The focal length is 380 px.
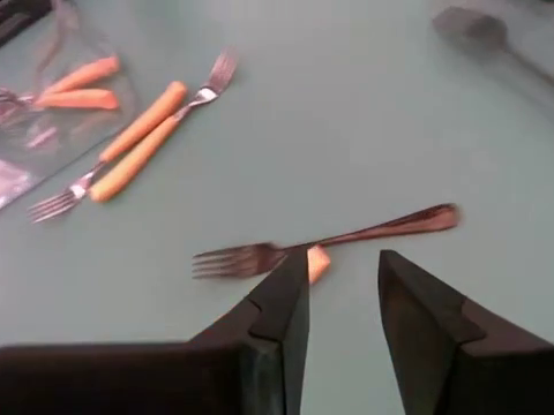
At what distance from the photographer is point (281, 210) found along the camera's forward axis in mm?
320

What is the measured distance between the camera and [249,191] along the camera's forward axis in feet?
1.107

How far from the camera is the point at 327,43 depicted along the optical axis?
36.1cm

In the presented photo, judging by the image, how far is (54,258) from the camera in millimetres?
396

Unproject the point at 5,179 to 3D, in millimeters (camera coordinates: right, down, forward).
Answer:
(-304, -32, 450)

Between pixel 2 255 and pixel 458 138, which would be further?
pixel 2 255

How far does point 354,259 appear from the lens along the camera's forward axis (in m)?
0.282

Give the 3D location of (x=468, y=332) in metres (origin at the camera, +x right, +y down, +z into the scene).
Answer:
(0.032, 0.021, 0.059)

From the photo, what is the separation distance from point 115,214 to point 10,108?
0.227m

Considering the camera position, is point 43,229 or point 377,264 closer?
point 377,264

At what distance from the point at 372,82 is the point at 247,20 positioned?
0.170 m

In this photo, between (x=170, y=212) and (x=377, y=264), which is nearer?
(x=377, y=264)

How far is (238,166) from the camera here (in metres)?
0.351

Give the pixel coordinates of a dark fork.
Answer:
(324,241)

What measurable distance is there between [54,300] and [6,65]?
34.4cm

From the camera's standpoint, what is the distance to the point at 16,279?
40.7cm

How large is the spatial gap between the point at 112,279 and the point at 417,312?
0.339 m

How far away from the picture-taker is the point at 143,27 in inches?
18.45
